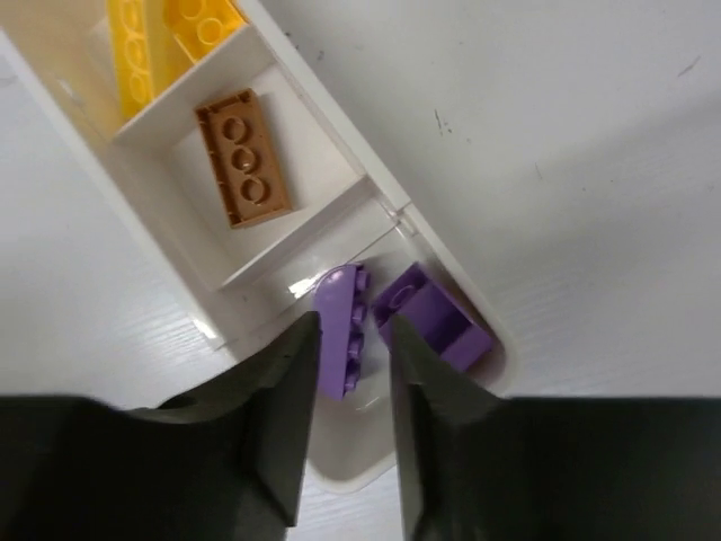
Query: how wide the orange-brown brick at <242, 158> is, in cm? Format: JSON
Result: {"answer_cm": 3.3}
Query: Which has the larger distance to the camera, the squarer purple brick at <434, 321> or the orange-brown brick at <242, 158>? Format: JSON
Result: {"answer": "orange-brown brick"}
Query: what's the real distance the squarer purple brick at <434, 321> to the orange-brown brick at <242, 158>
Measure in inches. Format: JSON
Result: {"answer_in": 5.1}
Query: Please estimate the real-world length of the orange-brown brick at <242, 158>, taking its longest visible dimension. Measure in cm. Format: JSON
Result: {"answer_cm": 6.5}
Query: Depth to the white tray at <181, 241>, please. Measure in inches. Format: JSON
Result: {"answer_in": 7.8}
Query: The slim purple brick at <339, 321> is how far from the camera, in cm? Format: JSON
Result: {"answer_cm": 20.2}
